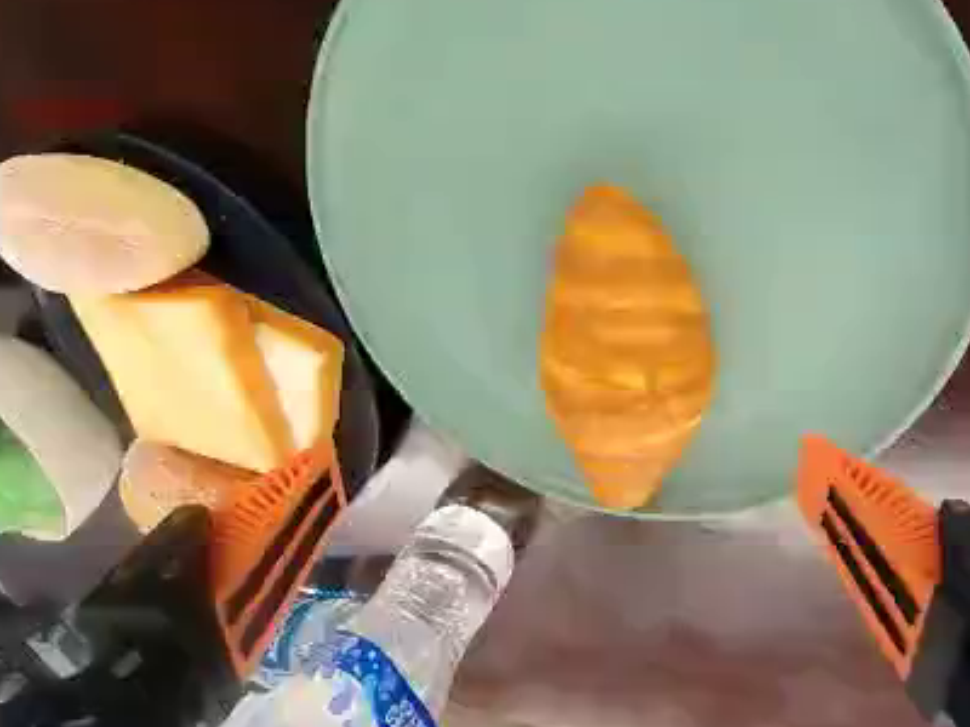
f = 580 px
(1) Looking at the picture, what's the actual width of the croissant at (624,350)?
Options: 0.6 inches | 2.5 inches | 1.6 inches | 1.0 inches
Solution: 2.5 inches
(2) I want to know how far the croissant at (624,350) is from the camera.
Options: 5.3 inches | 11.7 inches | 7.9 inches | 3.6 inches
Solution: 7.9 inches
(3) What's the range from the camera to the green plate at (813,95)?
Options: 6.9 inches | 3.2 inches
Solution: 6.9 inches
